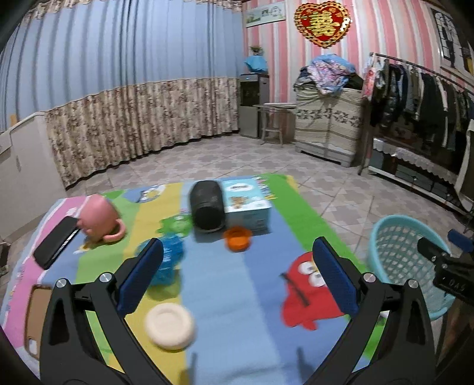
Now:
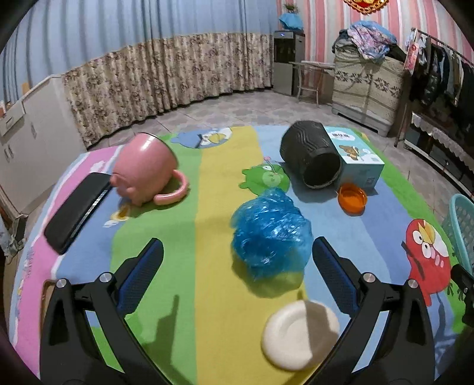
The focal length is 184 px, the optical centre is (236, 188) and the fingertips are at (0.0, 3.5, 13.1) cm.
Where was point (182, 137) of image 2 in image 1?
[129, 193]
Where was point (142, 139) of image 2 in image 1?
[96, 198]
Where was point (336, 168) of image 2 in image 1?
[220, 216]
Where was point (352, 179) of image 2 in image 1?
[240, 223]
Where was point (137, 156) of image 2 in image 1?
[92, 210]
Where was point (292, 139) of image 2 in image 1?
[194, 196]
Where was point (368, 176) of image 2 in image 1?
[256, 219]
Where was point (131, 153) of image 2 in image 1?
[89, 207]
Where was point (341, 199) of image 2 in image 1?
[226, 240]
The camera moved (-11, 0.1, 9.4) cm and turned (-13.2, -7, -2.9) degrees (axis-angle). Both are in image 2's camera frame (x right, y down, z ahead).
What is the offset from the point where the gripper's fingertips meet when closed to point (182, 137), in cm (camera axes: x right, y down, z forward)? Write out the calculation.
Same point in image 1: (129, 193)
Lens distortion: too large to triangulate
Estimated depth ≈ 33.3 cm
Right of the camera ≈ -10.5 cm
Down from the camera ≈ -9.9 cm
Offset = (right, down, depth) - fingertips = (-10.5, -9.9, 33.3) - (0.0, 3.5, 13.1) = (-10.5, -13.4, 20.2) cm
Would closing now pinch that exact spot? no
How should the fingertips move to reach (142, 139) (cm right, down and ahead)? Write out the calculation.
Same point in image 1: (96, 198)
Lens distortion: too large to triangulate
Estimated depth ≈ 19.6 cm
Right of the camera ≈ -11.5 cm
Down from the camera ≈ -6.0 cm
Offset = (right, down, depth) - fingertips = (-11.5, -6.0, 19.6) - (0.0, 3.5, 13.1) = (-11.5, -9.5, 6.5) cm
Would closing now pinch that exact spot? no
